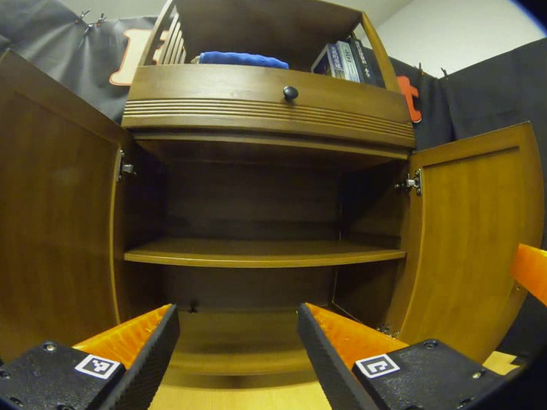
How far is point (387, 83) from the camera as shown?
48.0 cm

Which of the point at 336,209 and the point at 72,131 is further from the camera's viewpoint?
the point at 336,209

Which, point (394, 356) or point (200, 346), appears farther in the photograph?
point (200, 346)

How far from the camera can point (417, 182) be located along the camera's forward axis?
1.353 ft

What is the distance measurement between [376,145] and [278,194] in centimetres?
35.8

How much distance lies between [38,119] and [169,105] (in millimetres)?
228

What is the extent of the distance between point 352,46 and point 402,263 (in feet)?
2.195

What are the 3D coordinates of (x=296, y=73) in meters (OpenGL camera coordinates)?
(0.051, 0.271, -0.390)

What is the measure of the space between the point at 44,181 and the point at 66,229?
0.071 meters

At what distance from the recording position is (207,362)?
400 millimetres

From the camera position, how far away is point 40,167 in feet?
0.498

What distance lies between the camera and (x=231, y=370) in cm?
38.1

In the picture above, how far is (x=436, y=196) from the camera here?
0.370 meters

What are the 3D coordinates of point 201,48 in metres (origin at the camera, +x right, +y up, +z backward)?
(-0.232, 0.633, -0.674)

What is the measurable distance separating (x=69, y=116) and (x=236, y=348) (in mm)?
594

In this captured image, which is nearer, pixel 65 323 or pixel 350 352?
pixel 350 352

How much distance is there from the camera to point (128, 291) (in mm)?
351

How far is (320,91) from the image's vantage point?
39.3 centimetres

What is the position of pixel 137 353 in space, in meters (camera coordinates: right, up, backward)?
(-0.057, -0.077, -0.077)

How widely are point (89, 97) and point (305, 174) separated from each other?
31.48 inches

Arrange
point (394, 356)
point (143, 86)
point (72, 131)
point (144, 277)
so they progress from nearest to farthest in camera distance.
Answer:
1. point (394, 356)
2. point (72, 131)
3. point (143, 86)
4. point (144, 277)

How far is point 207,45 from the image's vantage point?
66.3 cm

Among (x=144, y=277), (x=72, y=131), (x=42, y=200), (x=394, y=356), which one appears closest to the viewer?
(x=394, y=356)
